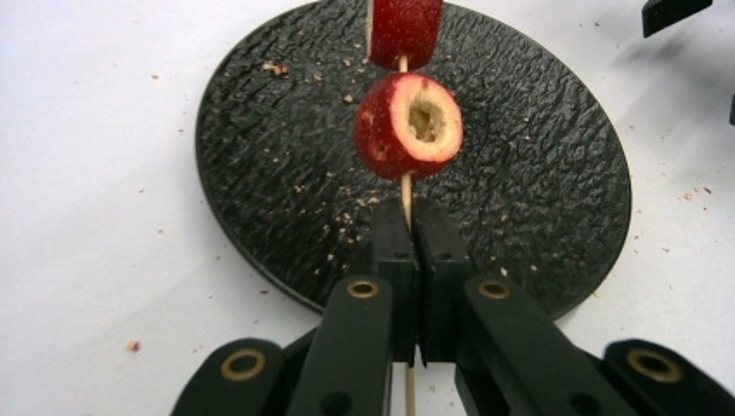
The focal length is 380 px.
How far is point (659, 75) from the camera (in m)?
0.27
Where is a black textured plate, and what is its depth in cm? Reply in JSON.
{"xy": [531, 189], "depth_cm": 18.5}
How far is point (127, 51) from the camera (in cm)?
21.3
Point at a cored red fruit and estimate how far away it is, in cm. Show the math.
Position in the image: (406, 129)
Edges: (354, 126), (461, 126)
Size in pixels = 461 - 354 = 107 px
True size ≈ 2.7 cm
Distance = focal length * true size / size in pixels = 380 * 2.7 / 107 = 9.6 cm
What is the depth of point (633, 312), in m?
0.17
